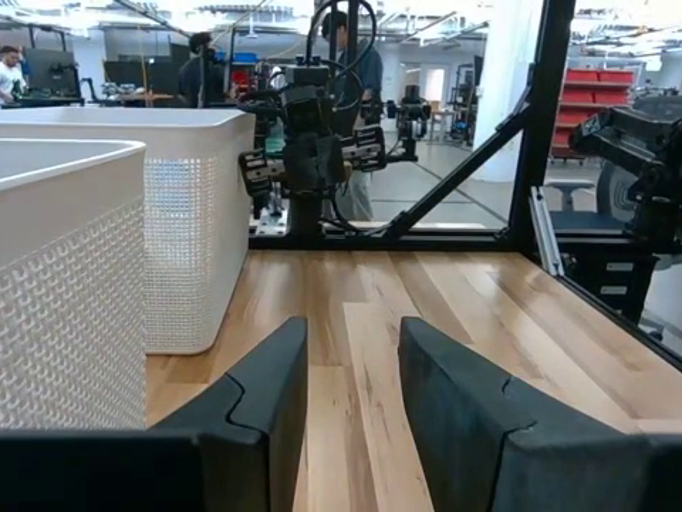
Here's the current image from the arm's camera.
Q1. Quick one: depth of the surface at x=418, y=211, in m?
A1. 0.773

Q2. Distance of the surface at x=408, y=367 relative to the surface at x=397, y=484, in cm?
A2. 25.9

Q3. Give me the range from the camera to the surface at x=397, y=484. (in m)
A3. 0.317

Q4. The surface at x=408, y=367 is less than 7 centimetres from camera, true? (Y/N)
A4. N

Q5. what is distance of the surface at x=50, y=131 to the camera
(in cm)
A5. 35.2

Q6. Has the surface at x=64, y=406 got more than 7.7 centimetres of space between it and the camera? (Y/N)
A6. Y

